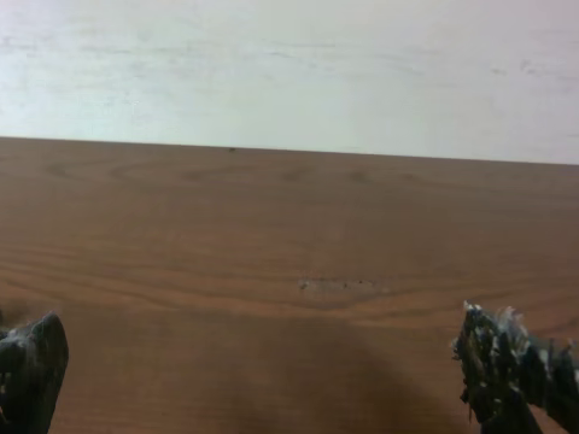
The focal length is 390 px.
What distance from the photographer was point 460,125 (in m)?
0.57

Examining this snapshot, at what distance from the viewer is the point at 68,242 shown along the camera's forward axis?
1.251 feet

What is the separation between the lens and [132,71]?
53.3 centimetres

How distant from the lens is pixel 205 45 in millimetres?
515

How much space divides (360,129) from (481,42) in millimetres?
182

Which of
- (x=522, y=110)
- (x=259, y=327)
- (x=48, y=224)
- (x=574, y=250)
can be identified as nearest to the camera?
(x=259, y=327)

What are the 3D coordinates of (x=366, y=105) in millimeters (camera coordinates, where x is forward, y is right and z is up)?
(556, 105, 156)

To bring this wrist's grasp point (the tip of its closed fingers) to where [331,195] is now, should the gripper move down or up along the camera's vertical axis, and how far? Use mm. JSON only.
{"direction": "up", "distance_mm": 61}

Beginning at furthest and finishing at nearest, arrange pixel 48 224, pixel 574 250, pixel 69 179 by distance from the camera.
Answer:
pixel 69 179 → pixel 574 250 → pixel 48 224

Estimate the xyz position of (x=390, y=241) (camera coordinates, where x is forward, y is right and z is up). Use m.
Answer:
(0.423, 0.105, -0.026)

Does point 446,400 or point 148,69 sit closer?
point 446,400

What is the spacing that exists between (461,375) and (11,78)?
0.67 m

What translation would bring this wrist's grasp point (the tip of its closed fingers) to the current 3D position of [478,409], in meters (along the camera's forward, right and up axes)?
(-0.003, 0.051, -0.009)

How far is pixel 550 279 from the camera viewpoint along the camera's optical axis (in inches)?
15.28

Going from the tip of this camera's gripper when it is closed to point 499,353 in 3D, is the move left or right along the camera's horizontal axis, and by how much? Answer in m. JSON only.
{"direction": "right", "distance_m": 0.052}

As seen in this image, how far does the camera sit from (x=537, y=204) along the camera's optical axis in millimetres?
510

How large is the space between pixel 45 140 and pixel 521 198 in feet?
2.27

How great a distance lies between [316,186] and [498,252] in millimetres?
216

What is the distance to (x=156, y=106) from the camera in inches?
21.96

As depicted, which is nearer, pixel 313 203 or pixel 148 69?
pixel 313 203

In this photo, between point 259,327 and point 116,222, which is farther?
point 116,222

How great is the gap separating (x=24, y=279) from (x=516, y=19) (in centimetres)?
62.5

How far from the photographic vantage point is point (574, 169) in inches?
23.88

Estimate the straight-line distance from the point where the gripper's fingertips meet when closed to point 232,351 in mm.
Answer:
209

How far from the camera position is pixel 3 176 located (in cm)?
48.4

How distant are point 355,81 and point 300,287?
0.32 meters

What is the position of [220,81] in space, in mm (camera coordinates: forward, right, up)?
(539, -98, 190)
